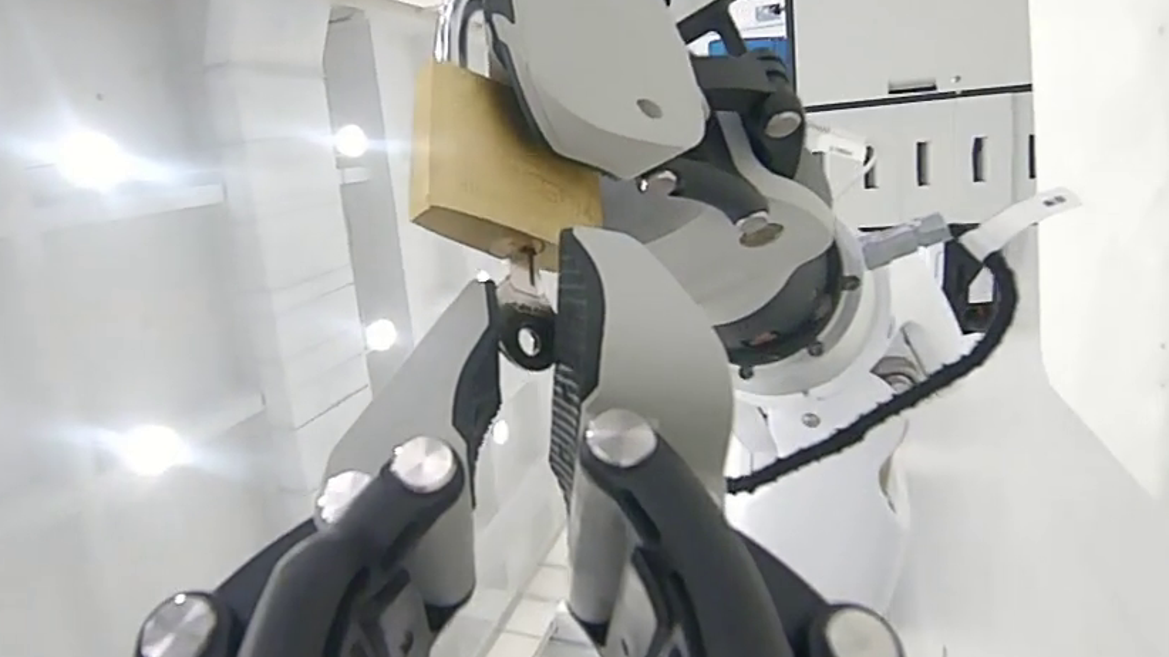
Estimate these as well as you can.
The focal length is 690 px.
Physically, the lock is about 1.9 inches in length.
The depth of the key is 5.8 inches.
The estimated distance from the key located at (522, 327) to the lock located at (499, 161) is 1.5 inches.
